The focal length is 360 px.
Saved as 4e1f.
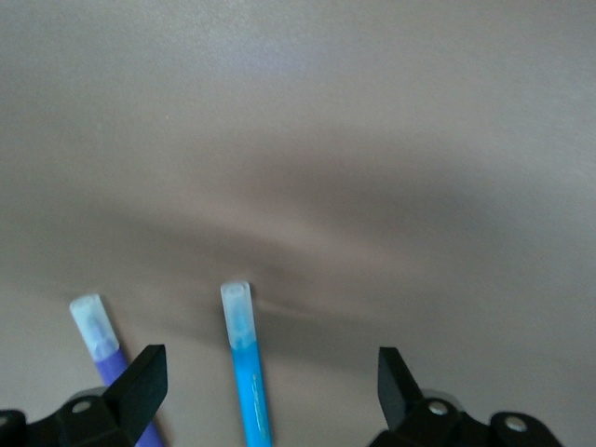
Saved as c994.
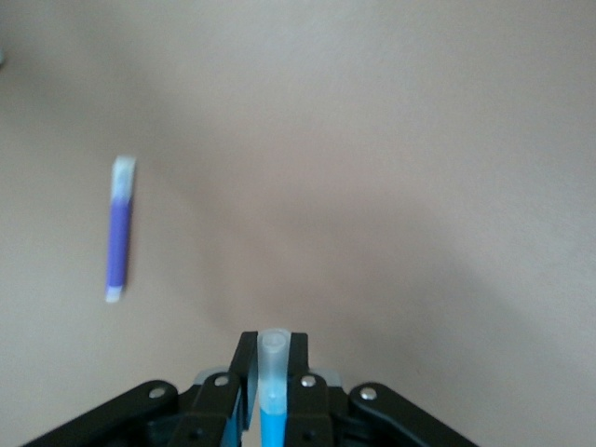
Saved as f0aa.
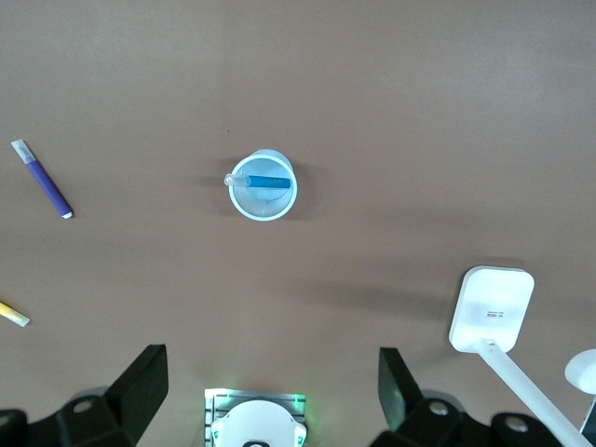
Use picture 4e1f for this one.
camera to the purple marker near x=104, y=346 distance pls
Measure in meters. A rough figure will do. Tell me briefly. Approximately 0.20 m.
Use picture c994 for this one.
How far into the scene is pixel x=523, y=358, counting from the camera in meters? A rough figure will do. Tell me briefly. The depth is 0.30 m.
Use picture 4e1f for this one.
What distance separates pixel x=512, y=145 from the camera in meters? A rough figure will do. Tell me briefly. Looks like 0.16 m.
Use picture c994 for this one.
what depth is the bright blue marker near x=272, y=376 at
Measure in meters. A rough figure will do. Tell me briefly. The depth is 0.15 m.
